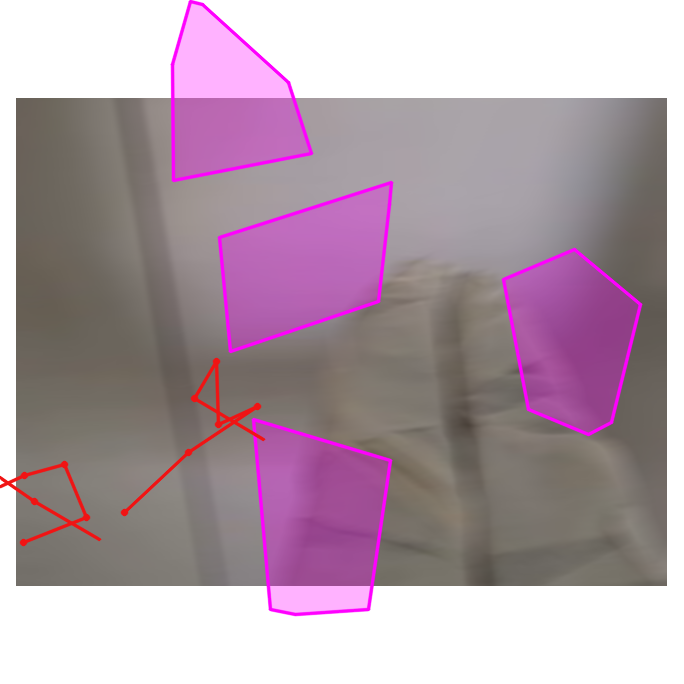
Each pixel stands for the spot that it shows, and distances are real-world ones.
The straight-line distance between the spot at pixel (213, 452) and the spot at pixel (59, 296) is 159 mm.
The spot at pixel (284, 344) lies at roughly 610 mm from the camera.
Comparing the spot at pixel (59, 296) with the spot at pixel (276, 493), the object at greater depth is the spot at pixel (276, 493).
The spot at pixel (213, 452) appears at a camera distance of 674 mm.
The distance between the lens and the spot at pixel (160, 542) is 742 mm.
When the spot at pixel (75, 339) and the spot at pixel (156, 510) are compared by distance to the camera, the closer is the spot at pixel (75, 339).
